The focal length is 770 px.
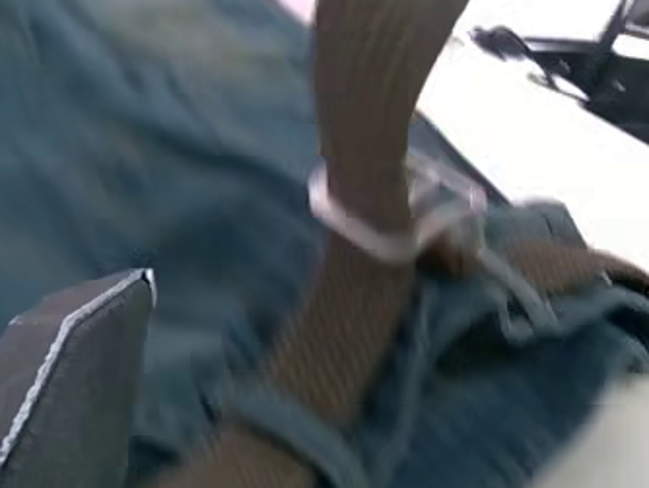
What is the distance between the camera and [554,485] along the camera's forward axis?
26.9cm

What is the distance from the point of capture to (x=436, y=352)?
0.272 meters

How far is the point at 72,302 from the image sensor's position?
86 mm

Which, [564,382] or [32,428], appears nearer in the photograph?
[32,428]

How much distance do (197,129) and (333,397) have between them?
7.39 inches

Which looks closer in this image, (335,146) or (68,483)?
(68,483)

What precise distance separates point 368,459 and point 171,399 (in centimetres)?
6.1

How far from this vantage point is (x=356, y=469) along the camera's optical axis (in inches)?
8.78

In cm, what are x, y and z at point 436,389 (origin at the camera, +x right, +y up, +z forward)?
(3.9, -5.1, 26.5)

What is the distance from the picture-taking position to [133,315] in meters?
0.095

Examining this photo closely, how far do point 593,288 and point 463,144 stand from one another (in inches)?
8.17

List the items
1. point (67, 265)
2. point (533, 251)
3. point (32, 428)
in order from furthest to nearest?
point (533, 251)
point (67, 265)
point (32, 428)

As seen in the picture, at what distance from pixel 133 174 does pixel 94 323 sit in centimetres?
24.7

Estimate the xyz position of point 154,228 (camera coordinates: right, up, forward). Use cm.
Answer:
(-6.5, 0.5, 29.3)

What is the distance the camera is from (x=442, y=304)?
0.278 meters

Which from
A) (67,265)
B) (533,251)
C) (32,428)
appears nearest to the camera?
(32,428)

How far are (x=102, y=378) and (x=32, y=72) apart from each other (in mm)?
313

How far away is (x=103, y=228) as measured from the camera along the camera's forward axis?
0.287m

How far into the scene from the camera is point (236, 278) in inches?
11.12

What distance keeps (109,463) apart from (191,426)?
0.459ft

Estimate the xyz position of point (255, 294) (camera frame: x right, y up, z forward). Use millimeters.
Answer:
(-25, -19, 279)

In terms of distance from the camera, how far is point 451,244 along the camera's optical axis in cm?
27.8

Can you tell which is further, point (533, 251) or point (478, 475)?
point (533, 251)
